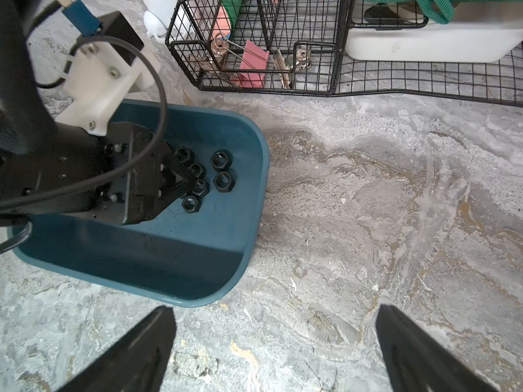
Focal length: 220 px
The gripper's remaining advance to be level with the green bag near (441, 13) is one hundred sixty-seven millimetres.
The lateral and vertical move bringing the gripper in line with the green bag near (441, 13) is one hundred thirty-five millimetres to the right and one hundred twenty-nine millimetres up.
